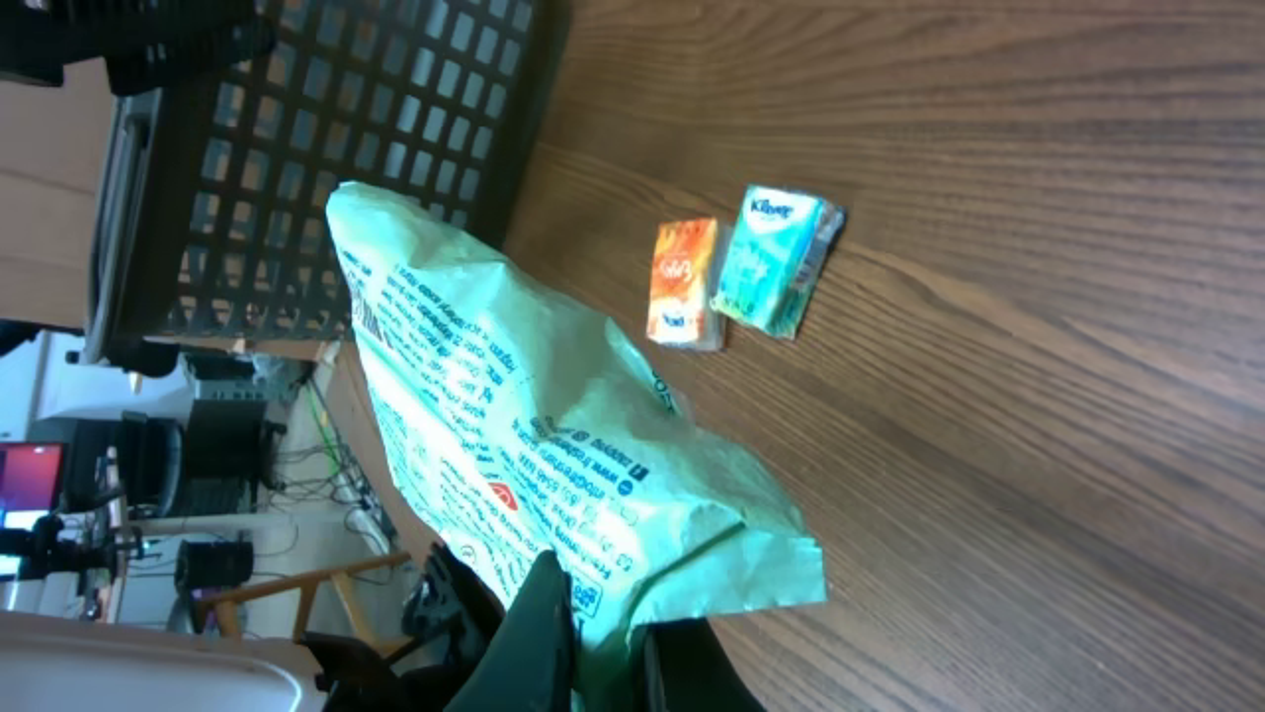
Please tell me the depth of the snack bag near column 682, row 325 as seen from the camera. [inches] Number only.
14.7
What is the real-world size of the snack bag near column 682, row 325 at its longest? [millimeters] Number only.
76
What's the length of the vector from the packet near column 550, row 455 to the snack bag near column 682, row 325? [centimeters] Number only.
28.8
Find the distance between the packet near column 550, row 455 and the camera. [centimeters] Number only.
9.1
